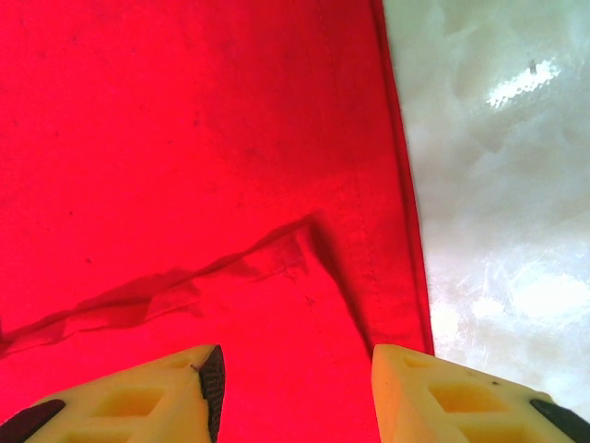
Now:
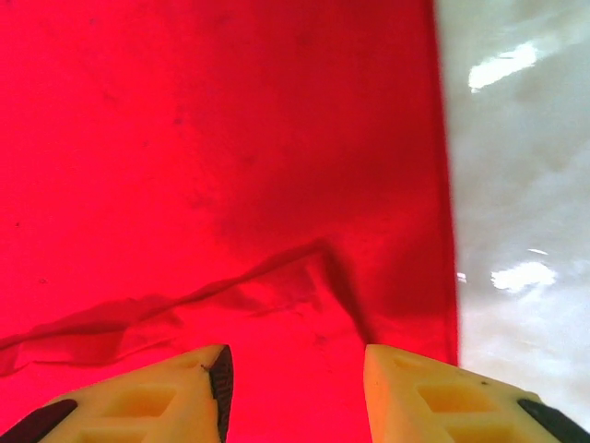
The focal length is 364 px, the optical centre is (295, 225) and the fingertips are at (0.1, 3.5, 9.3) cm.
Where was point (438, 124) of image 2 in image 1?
[392, 116]
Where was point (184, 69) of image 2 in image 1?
[201, 82]
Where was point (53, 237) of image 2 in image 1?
[97, 222]
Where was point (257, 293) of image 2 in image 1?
[258, 263]
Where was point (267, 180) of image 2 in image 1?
[265, 168]
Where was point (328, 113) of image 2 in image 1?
[310, 111]
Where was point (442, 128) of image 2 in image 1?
[396, 120]
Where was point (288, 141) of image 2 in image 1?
[280, 135]
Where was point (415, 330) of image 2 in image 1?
[390, 292]
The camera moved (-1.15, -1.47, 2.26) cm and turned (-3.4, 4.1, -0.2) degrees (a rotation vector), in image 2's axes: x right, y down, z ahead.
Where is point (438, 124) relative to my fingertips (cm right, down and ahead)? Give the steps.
In image 1: (392, 116)
Lens distortion: small
Corrected for the turn = (392, 116) rotated by (3.4, -4.1, 0.2) degrees = (367, 94)
Disparity in x = 367 − 438 = -71 px
Pixels from centre = 367 − 295 = 72 px
Depth = (focal length × move right − pixels from centre × move ahead) ÷ disparity = (364 × (-1.15) − 72 × 2.26) ÷ (-71) = (-418.6 − 162.72) ÷ (-71) = -581.32 ÷ (-71) = 8.2 cm
Right of the camera = (x − centre x) × depth ÷ focal length = (438 − 295) × 8.2 ÷ 364 = 3.2 cm
Down from the camera = (y − centre y) × depth ÷ focal length = (124 − 225) × 8.2 ÷ 364 = -2.3 cm
Offset = (right, down, depth) − fingertips = (3.2, -2.3, 8.2) − (0.1, 3.5, 9.3) = (3.1, -5.8, -1.1) cm
Between the fingers? no
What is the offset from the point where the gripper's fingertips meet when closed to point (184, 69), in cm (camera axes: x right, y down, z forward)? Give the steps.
In image 1: (201, 82)
Lens distortion: small
Corrected for the turn = (201, 82) rotated by (3.4, -4.1, 0.2) degrees = (170, 53)
Disparity in y = 53 − 69 = -16 px
Pixels from centre = 53 − 225 = -172 px
Depth = (focal length × move down − pixels from centre × move ahead) ÷ disparity = (364 × (-1.47) − (-172) × 2.26) ÷ (-16) = (-535.08 − (-388.72)) ÷ (-16) = -146.36 ÷ (-16) = 9.1 cm
Right of the camera = (x − centre x) × depth ÷ focal length = (184 − 295) × 9.1 ÷ 364 = -2.8 cm
Down from the camera = (y − centre y) × depth ÷ focal length = (69 − 225) × 9.1 ÷ 364 = -3.9 cm
Offset = (right, down, depth) − fingertips = (-2.8, -3.9, 9.1) − (0.1, 3.5, 9.3) = (-2.9, -7.4, -0.2) cm
Between the fingers? no
